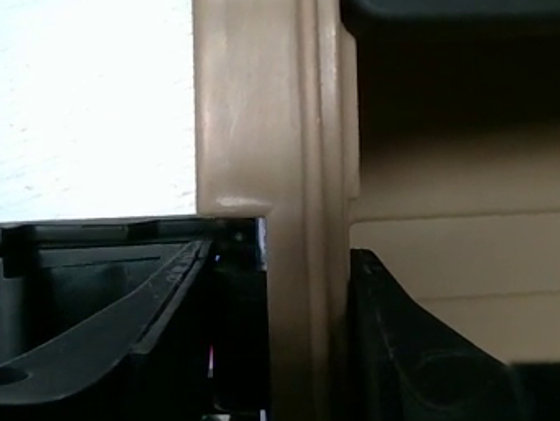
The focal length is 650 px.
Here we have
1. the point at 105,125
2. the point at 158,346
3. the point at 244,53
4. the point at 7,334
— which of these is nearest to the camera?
the point at 158,346

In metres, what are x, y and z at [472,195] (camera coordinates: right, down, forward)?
(0.088, -0.007, 0.290)

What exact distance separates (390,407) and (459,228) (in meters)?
0.224

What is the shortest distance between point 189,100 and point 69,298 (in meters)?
0.150

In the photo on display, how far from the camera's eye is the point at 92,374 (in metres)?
0.077

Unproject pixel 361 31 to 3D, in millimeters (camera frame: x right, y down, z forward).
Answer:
(15, -34, 121)

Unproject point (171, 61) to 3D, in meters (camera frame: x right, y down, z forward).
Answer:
(-0.047, -0.065, 0.281)

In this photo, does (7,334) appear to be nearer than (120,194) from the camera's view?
Yes

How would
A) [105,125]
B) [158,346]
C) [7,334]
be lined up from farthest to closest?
1. [105,125]
2. [7,334]
3. [158,346]

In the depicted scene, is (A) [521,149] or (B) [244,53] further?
(A) [521,149]

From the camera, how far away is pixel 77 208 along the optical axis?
0.283 metres

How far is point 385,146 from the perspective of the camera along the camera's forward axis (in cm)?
28.6

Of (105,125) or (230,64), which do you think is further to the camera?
(105,125)

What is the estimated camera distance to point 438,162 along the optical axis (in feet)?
0.946

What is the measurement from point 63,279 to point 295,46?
77 mm

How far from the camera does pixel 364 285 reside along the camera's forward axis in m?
0.115

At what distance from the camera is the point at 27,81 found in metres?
0.280

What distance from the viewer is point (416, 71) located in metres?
0.287

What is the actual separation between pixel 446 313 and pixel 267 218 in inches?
7.67

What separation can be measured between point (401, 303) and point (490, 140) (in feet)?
0.673

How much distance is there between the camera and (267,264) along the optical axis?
11.8cm

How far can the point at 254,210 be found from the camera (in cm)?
11.6

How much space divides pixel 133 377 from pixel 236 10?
6.8 centimetres
